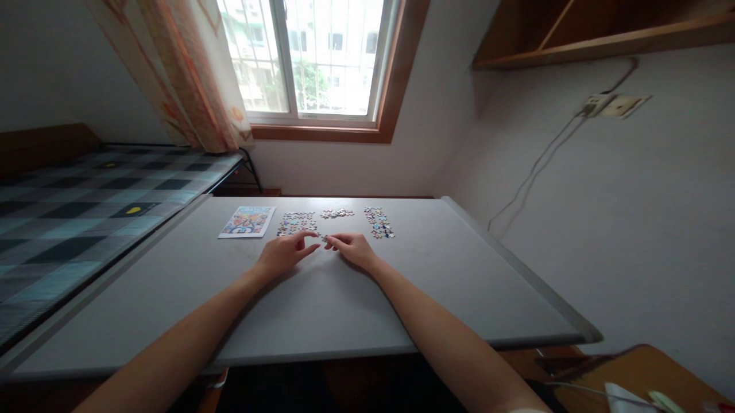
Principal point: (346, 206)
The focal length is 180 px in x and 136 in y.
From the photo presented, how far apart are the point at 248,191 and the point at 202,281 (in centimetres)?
112.1

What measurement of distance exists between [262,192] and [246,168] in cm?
31.1

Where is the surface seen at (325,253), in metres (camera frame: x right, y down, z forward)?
(-0.048, 0.141, 0.411)

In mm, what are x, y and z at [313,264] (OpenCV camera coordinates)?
(-69, 161, 384)

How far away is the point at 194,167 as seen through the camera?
93.7 cm

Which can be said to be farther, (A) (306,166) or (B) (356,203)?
(A) (306,166)

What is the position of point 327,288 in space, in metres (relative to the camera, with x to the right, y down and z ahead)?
(-0.035, 0.204, 0.341)

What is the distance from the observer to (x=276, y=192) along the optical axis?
1.43 meters

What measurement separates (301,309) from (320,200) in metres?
0.39

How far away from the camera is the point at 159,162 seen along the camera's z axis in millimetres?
941

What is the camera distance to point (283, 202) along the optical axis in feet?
1.88

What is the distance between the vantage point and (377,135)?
1.16 m

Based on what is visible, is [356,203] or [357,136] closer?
[356,203]

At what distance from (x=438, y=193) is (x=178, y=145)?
173.3cm

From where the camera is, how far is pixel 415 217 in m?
0.54

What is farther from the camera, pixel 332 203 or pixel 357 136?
pixel 357 136

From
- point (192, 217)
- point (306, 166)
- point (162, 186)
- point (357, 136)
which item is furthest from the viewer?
point (306, 166)

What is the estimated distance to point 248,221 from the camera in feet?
1.62

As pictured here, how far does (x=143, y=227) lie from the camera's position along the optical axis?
559 millimetres

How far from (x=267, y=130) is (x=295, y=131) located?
167mm

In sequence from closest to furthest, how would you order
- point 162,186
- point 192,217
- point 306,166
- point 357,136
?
point 192,217 < point 162,186 < point 357,136 < point 306,166

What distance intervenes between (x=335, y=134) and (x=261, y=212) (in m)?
0.90

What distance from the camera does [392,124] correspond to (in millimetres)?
1096
